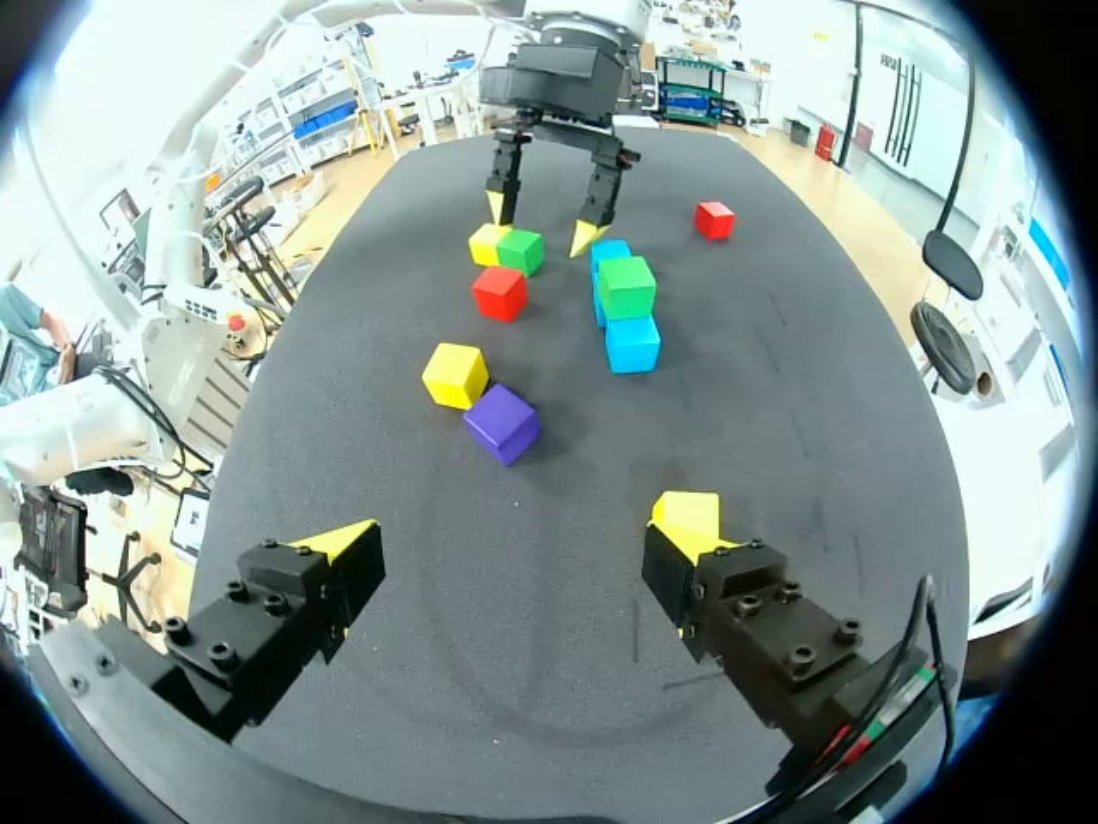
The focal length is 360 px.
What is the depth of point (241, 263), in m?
1.143
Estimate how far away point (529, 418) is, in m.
0.198
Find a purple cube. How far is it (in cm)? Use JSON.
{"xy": [501, 419], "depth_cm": 19.8}
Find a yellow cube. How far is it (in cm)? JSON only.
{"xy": [455, 376], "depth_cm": 21.7}
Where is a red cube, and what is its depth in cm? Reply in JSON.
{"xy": [501, 287], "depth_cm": 25.8}
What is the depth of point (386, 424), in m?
0.243
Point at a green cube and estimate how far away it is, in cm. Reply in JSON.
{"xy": [627, 284], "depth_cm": 20.4}
